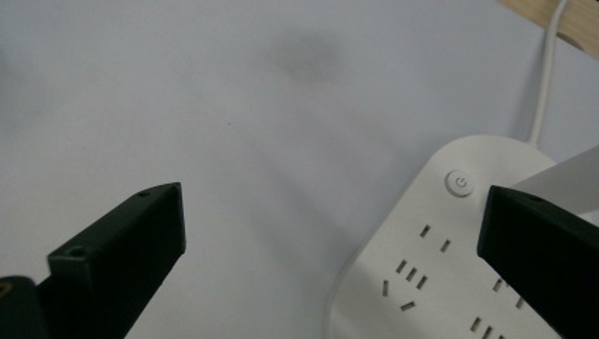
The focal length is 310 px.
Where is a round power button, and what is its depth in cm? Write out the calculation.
Pixel: (459, 182)
Opposite edges: (445, 183), (472, 183)
Apparent size = 472 − 445 = 27 px
True size ≈ 1.6 cm
Depth = focal length × true size / apparent size = 310 × 1.6 / 27 = 18.4 cm
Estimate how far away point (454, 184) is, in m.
0.18
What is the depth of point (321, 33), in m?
0.26
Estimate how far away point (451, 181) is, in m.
0.18
